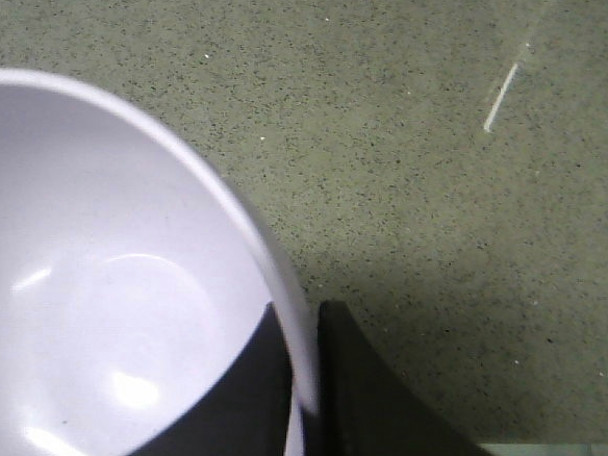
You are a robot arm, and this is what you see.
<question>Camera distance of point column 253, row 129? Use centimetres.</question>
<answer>roughly 44.6 cm</answer>
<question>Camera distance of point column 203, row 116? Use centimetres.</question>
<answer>roughly 45.3 cm</answer>
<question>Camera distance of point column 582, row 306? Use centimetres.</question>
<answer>roughly 38.3 cm</answer>
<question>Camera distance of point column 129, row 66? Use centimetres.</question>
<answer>roughly 47.8 cm</answer>
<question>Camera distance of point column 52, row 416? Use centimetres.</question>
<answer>roughly 15.2 cm</answer>
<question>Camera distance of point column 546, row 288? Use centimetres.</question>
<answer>roughly 38.8 cm</answer>
